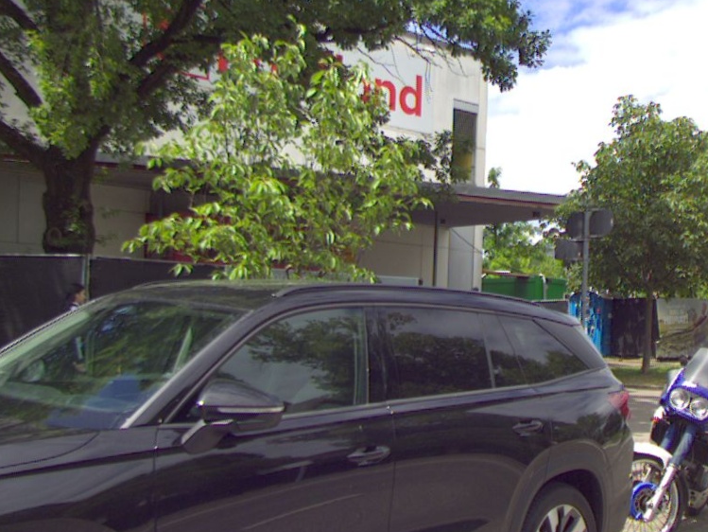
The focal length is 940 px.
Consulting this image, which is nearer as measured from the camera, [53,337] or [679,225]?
[53,337]

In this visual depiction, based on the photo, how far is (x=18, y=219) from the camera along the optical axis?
954 inches

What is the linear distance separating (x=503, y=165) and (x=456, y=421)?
3801cm

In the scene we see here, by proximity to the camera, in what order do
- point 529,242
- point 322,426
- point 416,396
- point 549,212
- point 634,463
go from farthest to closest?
point 529,242 > point 549,212 > point 634,463 > point 416,396 > point 322,426

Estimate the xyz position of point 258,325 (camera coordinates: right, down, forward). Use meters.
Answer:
(-0.35, 0.22, 3.56)

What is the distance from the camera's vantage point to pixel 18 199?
79.6 ft

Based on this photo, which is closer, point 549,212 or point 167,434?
point 167,434

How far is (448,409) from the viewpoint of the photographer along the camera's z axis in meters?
4.02

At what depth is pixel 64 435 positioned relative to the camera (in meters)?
2.89

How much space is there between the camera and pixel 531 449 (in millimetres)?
4300

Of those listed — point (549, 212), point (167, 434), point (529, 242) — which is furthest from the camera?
point (529, 242)

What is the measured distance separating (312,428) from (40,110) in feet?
26.9

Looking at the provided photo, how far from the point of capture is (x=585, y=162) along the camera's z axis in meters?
23.3

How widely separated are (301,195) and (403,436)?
16.9ft

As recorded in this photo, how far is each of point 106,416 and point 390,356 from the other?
1240 millimetres

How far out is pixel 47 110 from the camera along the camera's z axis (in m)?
10.6

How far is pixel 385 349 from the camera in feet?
13.0

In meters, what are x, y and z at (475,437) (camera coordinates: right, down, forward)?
(0.53, 0.71, 3.97)

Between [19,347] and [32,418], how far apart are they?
1.07 metres

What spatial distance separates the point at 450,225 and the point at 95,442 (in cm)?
2972

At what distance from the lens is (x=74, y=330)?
14.4 ft

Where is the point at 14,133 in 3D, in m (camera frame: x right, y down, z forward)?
(-6.07, -2.26, 17.65)

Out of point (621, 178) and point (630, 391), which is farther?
point (621, 178)
